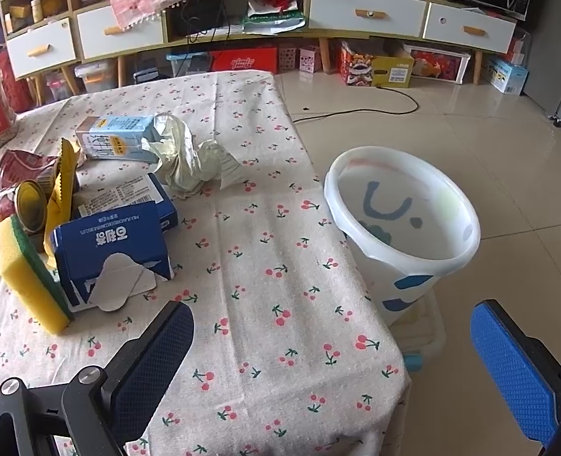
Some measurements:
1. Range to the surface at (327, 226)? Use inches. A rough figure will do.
12 inches
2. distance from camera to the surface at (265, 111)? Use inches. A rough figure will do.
18 inches
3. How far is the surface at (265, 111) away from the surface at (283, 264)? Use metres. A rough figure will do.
0.27 metres
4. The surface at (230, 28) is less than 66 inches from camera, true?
yes
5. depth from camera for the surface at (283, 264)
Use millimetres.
281 millimetres
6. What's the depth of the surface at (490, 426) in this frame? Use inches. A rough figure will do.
16 inches
